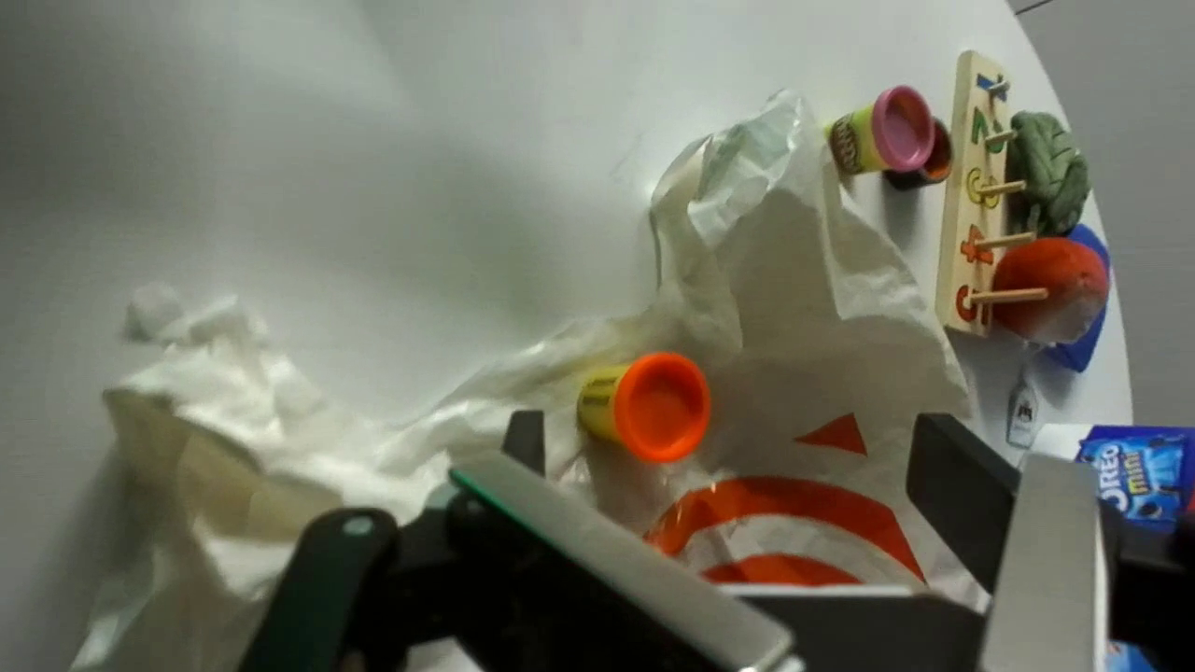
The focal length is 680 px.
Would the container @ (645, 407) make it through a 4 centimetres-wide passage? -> No.
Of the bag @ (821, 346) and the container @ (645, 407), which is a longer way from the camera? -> The bag.
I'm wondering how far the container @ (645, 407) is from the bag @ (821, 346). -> Around 4.5 inches.
